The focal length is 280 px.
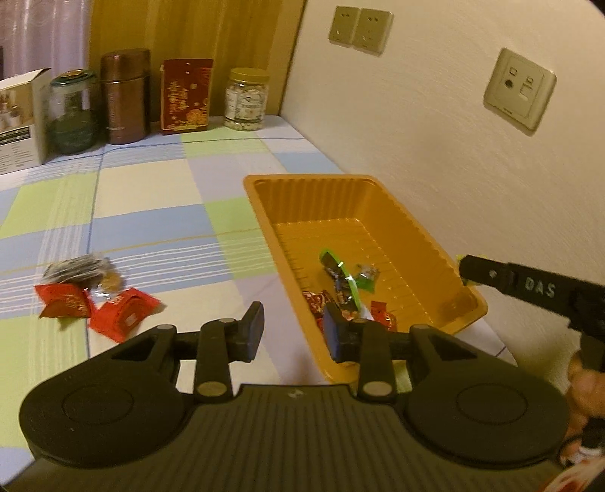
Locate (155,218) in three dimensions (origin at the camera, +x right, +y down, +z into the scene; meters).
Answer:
(-0.190, -0.029, 0.356)

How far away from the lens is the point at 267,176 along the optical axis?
360 mm

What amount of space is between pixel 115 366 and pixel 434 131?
0.443 meters

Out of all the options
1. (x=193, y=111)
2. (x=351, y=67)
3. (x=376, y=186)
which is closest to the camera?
(x=376, y=186)

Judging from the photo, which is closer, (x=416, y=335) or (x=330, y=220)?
(x=416, y=335)

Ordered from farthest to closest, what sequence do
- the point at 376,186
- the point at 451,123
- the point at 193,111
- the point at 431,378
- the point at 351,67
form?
the point at 193,111 → the point at 351,67 → the point at 376,186 → the point at 451,123 → the point at 431,378

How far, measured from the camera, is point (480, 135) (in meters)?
0.298

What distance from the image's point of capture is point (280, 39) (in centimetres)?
58.2

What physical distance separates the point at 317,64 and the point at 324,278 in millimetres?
504

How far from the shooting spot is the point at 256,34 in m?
0.549

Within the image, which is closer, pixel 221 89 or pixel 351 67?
pixel 351 67

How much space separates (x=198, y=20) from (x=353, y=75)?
0.369 metres

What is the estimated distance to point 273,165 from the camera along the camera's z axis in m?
0.523

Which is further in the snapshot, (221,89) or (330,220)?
(221,89)

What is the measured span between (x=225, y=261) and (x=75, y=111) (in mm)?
442

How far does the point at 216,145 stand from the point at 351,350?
1.744 feet

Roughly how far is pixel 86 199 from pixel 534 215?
24.80 inches

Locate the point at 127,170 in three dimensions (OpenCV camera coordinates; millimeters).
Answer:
(-291, -121, 424)

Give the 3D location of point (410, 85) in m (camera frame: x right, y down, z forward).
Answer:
(0.185, -0.245, 0.375)

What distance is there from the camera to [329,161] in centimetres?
57.9

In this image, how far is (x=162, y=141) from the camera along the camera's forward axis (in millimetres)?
518

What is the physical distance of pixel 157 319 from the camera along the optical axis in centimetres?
25.1

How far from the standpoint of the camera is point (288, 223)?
0.399m
